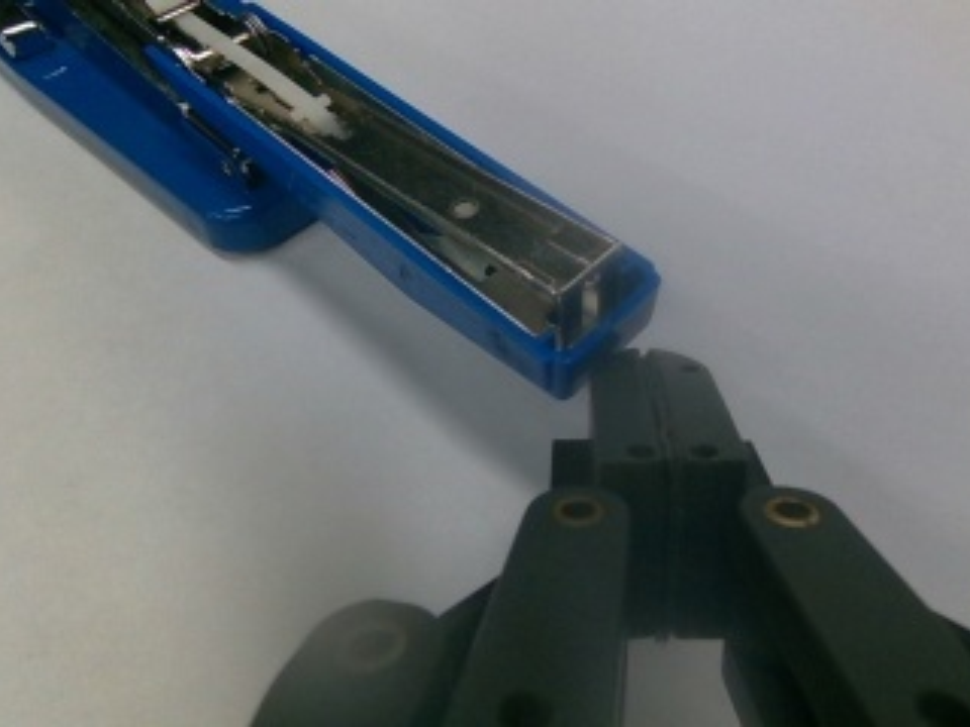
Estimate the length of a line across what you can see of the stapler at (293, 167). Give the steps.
Real size ≈ 4.6 cm
Edges: (238, 252), (356, 72)
Size in the image = √((356 - 238)² + (252 - 72)²) = 215 px
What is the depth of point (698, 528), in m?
0.077
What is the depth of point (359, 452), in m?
0.120
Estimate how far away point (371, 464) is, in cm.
11.9
